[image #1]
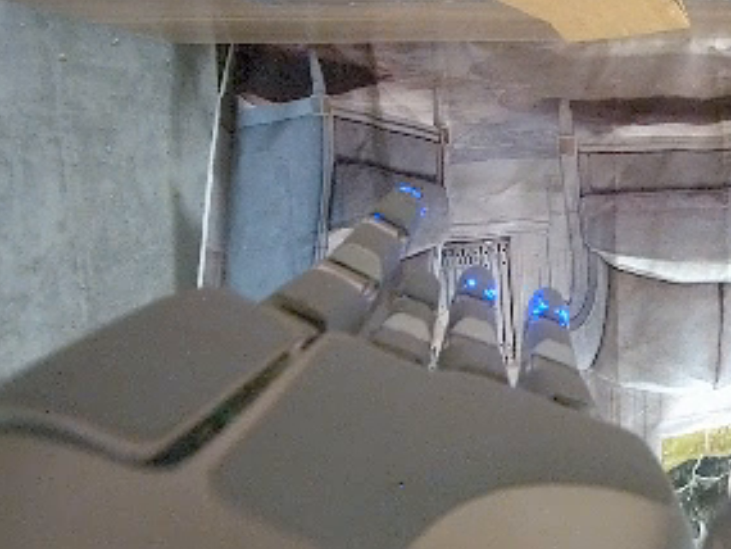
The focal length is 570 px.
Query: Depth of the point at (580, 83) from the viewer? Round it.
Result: 71 centimetres.
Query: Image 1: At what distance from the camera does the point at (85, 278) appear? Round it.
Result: 73 centimetres.
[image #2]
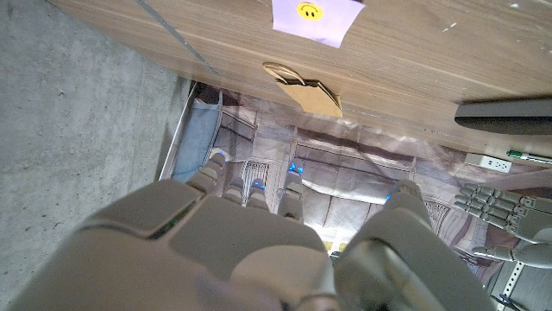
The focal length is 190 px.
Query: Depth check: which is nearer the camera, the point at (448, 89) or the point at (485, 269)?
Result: The point at (448, 89).
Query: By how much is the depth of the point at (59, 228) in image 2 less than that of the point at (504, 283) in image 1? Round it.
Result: 39 centimetres.
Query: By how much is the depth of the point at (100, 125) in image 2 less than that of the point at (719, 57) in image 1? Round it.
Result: 18 centimetres.
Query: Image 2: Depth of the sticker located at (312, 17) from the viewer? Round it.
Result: 18 centimetres.
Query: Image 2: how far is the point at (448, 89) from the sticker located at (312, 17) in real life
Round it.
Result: 23 centimetres.
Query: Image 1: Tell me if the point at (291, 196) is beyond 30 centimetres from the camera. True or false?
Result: True.
